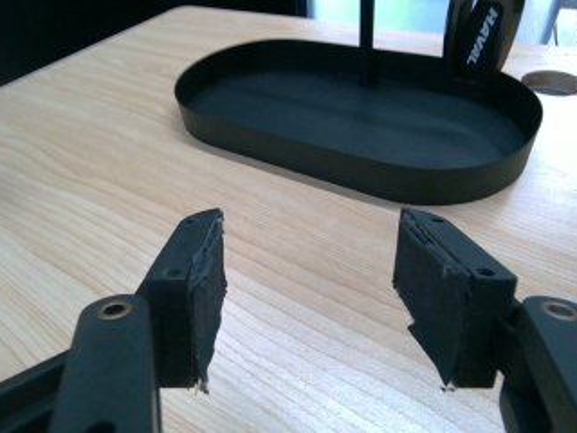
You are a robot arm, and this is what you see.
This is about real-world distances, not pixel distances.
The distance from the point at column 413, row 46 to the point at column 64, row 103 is 386 millimetres.
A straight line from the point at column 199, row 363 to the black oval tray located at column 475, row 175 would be 212 millimetres long.
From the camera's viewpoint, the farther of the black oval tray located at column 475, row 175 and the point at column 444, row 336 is the black oval tray located at column 475, row 175.
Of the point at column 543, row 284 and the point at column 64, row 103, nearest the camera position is the point at column 543, row 284.
